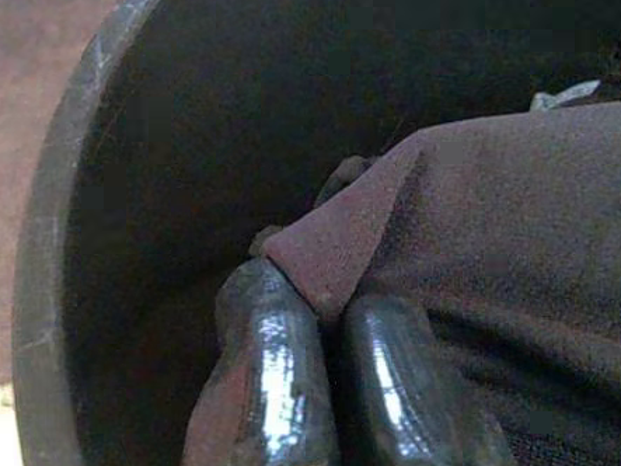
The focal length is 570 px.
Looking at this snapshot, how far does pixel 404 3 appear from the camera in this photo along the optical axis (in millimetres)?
202

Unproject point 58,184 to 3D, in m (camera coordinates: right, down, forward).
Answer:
(-0.053, -0.010, 0.115)

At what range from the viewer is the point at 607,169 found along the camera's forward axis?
108 mm

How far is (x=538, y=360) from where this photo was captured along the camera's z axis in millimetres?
97

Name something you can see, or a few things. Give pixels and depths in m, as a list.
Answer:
- black garment [513, 233]: 0.101 m

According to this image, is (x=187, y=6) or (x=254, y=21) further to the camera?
(x=254, y=21)

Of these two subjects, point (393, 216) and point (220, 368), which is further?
point (393, 216)

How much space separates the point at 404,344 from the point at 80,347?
0.067 metres

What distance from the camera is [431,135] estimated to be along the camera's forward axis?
10.4 cm

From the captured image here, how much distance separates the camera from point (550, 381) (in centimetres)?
9.7

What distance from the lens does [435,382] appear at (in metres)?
0.066

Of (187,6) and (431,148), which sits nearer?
(431,148)

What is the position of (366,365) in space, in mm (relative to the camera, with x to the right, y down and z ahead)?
(7, 16, 68)

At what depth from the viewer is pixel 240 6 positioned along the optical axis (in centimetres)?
16.1

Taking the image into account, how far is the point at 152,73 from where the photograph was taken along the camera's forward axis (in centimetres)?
13.9

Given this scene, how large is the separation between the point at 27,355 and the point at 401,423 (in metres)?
0.072

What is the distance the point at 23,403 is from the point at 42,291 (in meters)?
0.021
